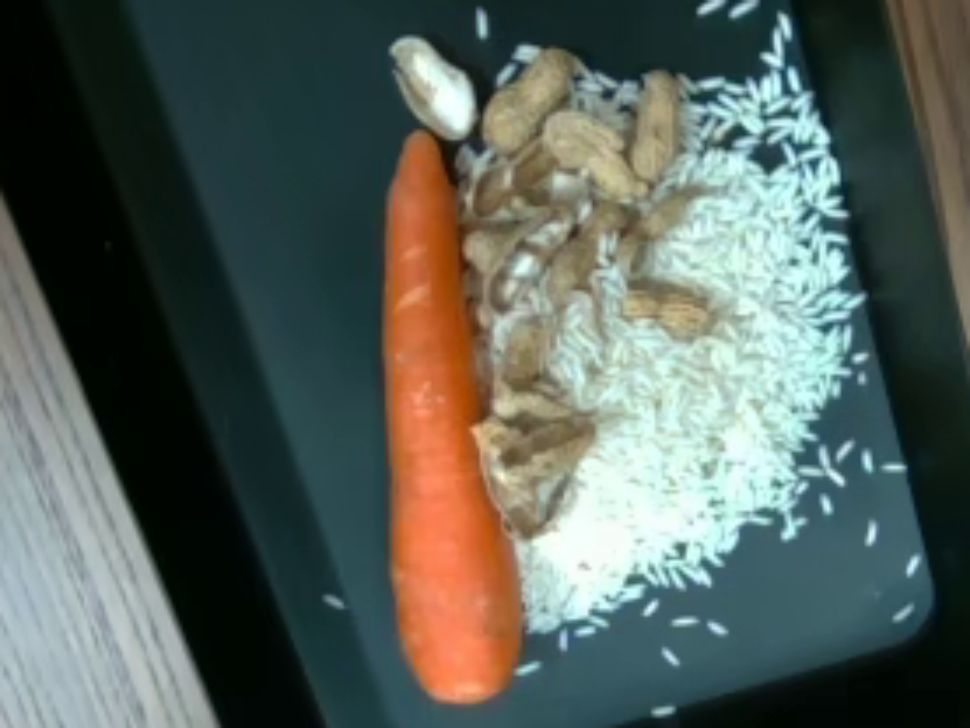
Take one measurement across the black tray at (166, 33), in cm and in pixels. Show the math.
True size ≈ 19.2 cm
Opposite edges: (97, 413), (922, 190)
Apparent size = √((922 − 97)² + (413 − 190)²) = 855 px
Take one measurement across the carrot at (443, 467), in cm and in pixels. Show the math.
True size ≈ 13.2 cm
Opposite edges: (407, 143), (469, 700)
Apparent size = √((469 − 407)² + (700 − 143)²) = 560 px
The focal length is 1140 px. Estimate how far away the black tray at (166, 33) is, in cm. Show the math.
Distance = focal length × true size / apparent size = 1140 × 19.2 / 855 = 25.6 cm
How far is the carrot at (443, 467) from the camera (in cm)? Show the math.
Distance = focal length × true size / apparent size = 1140 × 13.2 / 560 = 26.9 cm
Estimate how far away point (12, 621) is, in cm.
30.5
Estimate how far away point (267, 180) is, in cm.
27.5
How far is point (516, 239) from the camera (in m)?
0.262
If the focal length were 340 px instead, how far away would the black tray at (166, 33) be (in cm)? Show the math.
Distance = focal length × true size / apparent size = 340 × 19.2 / 855 = 7.6 cm
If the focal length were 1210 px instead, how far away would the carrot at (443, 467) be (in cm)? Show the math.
Distance = focal length × true size / apparent size = 1210 × 13.2 / 560 = 28.5 cm
